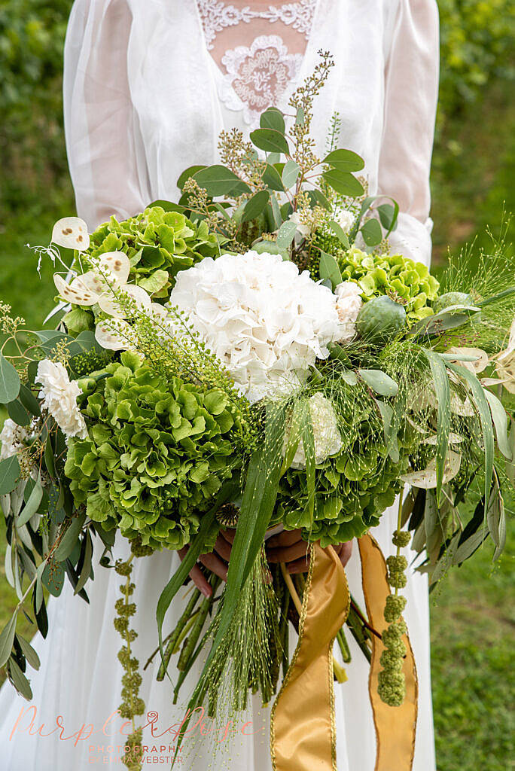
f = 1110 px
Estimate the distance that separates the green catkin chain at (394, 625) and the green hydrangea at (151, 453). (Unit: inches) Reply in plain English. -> In the real scene, the green catkin chain at (394, 625) and the green hydrangea at (151, 453) are separated by 14.0 inches, point to point.
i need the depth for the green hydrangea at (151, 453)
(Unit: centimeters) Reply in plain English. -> The z-distance from the camera to the green hydrangea at (151, 453) is 100.4 centimeters.
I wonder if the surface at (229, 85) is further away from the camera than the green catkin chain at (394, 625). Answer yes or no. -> Yes
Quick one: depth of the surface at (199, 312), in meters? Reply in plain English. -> In this image, the depth of the surface at (199, 312) is roughly 1.039 meters.
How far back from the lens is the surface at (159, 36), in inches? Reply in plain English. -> Looking through the camera, the surface at (159, 36) is about 53.8 inches away.
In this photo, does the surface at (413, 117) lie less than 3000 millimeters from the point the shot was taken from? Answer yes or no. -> Yes
